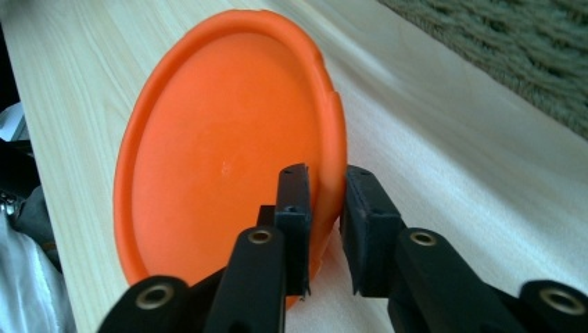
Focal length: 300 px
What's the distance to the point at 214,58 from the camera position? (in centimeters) about 17.4cm
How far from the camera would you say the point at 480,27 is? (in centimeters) about 12.7cm
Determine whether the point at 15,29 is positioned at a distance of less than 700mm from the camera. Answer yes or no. yes
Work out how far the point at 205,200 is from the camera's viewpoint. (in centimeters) about 15.9cm
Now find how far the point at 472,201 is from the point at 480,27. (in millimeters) about 74mm
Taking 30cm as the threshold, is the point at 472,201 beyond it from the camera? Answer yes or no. no
